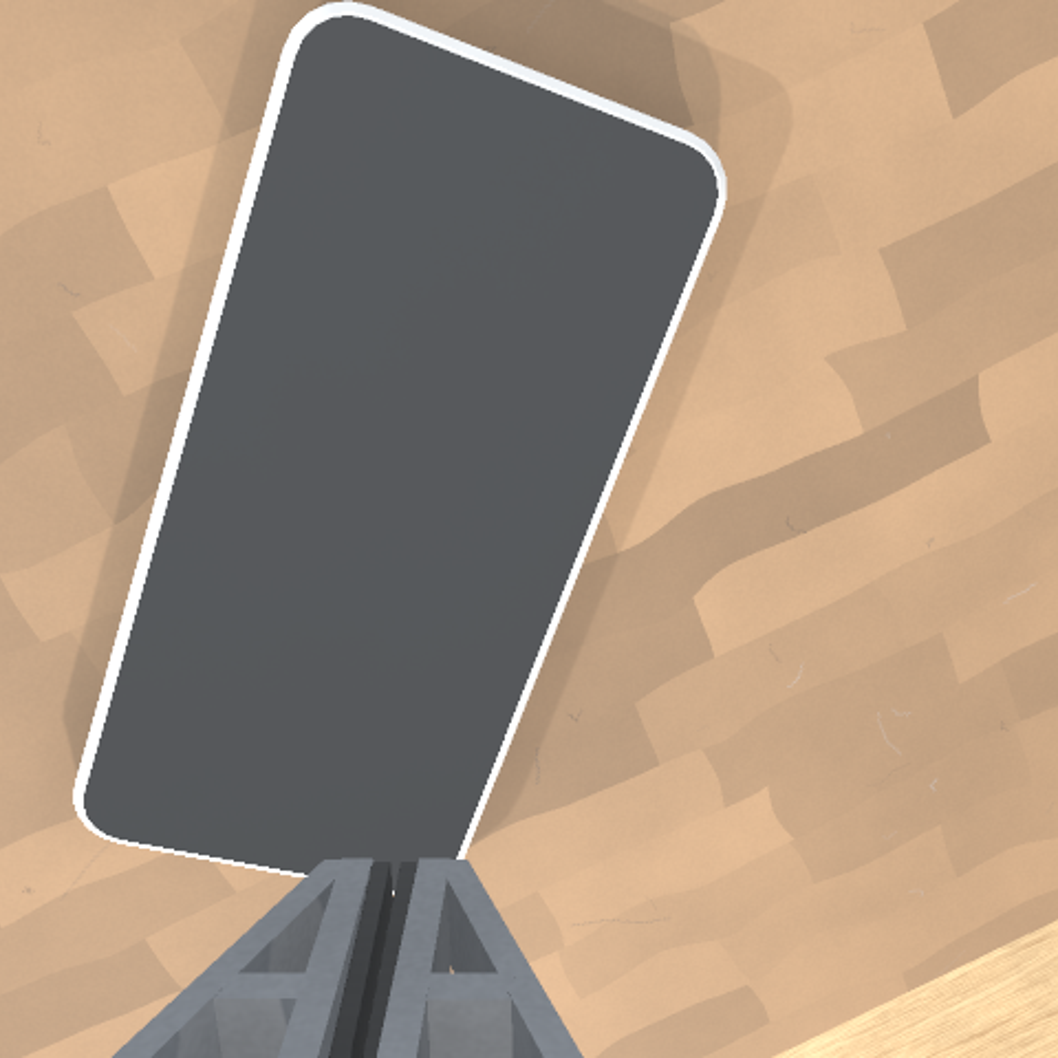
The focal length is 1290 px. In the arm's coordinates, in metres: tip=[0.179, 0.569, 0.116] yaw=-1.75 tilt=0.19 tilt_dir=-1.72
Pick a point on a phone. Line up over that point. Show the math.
Phone: at (391, 448)
Where the gripper would land: (356, 470)
Offset right in the image ≈ 0.007 m
Offset up in the image ≈ 0.003 m
Image right, in the arm's axes = (cos(yaw), sin(yaw)) = (cos(-1.75), sin(-1.75)) = (-0.178, -0.984)
Image up, in the arm's axes = (-sin(yaw), cos(yaw)) = (0.984, -0.178)
Move = offset right × image right + offset up × image up = 0.007 × (-0.178, -0.984) + 0.003 × (0.984, -0.178) = (0.002, -0.007) m
Target = tip + move = (0.179, 0.569) + (0.002, -0.007) = (0.181, 0.562) m
Distance to move = √(0.002² + (-0.007)²) = 0.007 m
Lined up before the move (within 0.02 m)? 0.007 < 0.02, so yes
